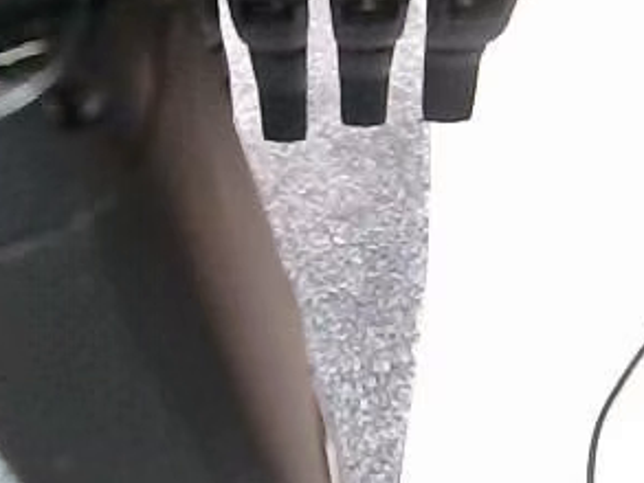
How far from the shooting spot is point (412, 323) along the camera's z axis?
460 millimetres

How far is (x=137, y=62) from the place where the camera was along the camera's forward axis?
0.167ft

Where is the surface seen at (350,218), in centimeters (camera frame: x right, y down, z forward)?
(2.0, -1.8, 49.6)

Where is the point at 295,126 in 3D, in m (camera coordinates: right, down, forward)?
(-0.006, -0.026, 0.147)

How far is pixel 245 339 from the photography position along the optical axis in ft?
0.225

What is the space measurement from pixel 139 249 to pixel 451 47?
0.293 feet

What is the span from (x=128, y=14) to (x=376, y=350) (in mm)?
414

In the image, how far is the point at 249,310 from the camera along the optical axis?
6.9 cm

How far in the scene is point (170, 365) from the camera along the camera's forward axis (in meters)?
0.062

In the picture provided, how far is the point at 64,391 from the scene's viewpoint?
6.1 cm

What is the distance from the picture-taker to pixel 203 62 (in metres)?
0.064

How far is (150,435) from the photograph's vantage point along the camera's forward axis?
0.218 feet

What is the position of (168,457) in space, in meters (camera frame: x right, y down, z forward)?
(-0.016, 0.021, 0.069)

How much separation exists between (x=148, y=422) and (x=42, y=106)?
0.108 feet

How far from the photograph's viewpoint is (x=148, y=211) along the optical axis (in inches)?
2.14
